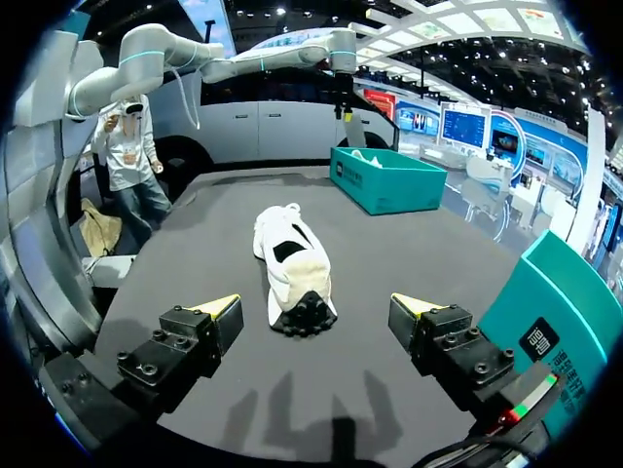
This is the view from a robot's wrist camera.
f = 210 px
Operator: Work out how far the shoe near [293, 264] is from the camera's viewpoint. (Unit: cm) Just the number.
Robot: 20.8
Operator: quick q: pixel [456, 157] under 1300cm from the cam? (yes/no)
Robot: Yes.
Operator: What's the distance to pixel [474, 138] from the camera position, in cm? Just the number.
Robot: 458.6
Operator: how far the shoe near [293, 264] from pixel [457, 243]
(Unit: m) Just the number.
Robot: 0.468
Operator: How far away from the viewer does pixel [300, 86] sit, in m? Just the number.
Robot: 2.276
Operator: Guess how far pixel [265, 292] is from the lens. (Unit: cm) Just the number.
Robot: 30.7
